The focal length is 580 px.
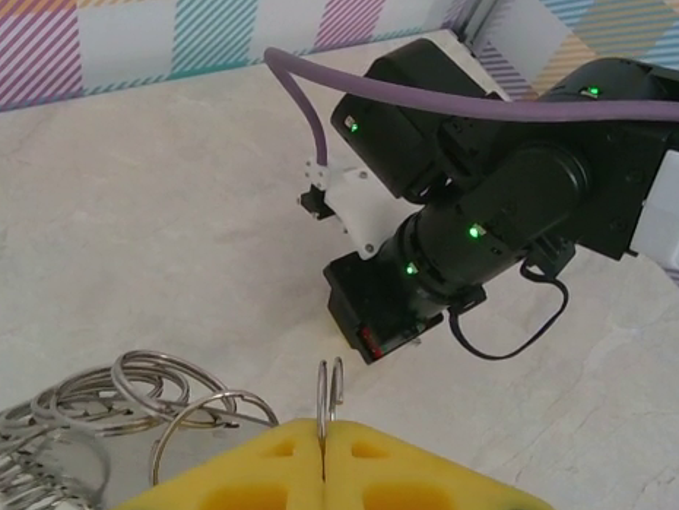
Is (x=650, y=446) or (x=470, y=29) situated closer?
(x=650, y=446)

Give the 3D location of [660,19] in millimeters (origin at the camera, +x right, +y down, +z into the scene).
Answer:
(341, -250, 607)

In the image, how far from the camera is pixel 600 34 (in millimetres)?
663

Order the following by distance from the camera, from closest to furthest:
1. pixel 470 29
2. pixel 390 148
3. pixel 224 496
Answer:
pixel 224 496 < pixel 390 148 < pixel 470 29

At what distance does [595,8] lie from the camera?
2.157 ft

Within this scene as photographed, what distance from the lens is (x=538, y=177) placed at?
0.24 metres

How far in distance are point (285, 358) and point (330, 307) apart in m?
0.05

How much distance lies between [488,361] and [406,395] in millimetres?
85

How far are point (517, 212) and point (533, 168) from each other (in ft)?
0.07

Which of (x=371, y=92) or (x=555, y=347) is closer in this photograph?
(x=371, y=92)

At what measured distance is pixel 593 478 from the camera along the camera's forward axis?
1.512 ft

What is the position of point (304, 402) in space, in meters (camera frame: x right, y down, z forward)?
(-0.026, 0.107, 0.421)

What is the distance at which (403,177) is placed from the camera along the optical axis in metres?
0.30

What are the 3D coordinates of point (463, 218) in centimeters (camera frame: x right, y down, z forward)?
(6.1, -1.8, 28.6)

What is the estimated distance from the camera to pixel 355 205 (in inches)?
14.87

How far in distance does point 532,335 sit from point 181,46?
426mm

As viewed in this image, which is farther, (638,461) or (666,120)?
(638,461)

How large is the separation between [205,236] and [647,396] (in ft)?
1.36

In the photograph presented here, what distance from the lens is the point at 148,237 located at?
45.2cm

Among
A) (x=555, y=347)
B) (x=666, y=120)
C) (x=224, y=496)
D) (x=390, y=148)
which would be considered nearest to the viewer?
(x=224, y=496)

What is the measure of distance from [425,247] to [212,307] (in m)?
0.19

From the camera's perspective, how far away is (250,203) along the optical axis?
0.50 m

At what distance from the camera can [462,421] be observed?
451 millimetres
